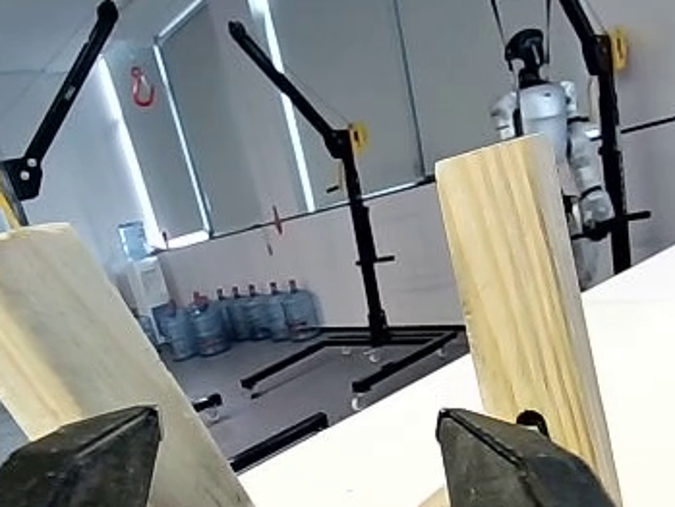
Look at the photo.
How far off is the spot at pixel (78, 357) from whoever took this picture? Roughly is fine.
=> Around 10cm.
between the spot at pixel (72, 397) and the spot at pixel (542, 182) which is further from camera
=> The spot at pixel (542, 182) is the farther one.
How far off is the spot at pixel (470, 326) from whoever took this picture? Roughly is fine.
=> Roughly 21cm.
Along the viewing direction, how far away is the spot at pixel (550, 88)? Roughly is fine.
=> Its depth is about 212cm.
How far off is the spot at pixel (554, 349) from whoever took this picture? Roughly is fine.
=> I'd estimate 20cm.
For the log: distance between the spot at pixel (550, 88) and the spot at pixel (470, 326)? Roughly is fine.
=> Close to 208cm.
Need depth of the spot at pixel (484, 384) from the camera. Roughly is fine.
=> It's roughly 21cm from the lens.
